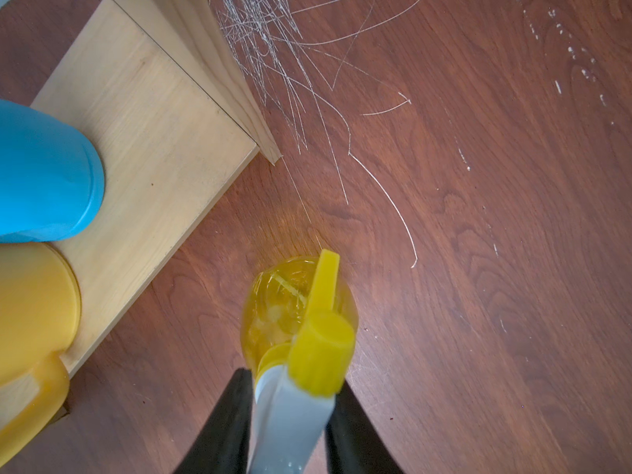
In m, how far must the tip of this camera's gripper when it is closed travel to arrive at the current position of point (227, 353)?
0.204

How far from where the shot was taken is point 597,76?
0.247 m

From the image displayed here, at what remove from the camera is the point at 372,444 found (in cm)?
6.4

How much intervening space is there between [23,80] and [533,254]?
0.538 meters

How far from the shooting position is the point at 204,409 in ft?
0.901

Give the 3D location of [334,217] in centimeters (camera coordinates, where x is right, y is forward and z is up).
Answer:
(1.7, 25.8, 1.7)

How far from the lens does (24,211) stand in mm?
134

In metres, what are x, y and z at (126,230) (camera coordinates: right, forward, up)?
(-0.143, 0.187, 0.005)

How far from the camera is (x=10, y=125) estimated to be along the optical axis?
0.126 meters

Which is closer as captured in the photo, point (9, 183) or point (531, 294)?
point (9, 183)

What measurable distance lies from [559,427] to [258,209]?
0.334 metres

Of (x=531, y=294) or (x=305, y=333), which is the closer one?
(x=305, y=333)

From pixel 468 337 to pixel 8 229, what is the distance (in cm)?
35.4

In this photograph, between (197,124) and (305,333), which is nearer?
(305,333)

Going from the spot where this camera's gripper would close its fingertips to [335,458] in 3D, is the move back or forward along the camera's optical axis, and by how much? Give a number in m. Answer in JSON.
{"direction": "back", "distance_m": 0.027}

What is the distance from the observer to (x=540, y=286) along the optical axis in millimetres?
261

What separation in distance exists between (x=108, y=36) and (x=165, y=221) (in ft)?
0.424

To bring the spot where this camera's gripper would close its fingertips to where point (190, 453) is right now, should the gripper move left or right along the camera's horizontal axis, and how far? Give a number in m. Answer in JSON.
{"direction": "left", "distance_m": 0.020}

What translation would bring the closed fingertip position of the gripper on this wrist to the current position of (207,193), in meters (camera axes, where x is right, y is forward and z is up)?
(-0.068, 0.085, 0.078)

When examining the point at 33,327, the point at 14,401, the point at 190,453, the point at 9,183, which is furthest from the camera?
the point at 14,401

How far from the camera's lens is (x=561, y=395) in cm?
26.7

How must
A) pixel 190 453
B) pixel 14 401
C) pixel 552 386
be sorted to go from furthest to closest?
1. pixel 552 386
2. pixel 14 401
3. pixel 190 453

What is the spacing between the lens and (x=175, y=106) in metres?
0.177

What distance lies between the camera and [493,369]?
0.266 m

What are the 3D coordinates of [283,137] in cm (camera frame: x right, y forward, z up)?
(-3.3, 25.4, 9.0)

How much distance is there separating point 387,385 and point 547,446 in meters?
0.149

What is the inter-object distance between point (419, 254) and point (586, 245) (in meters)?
0.140
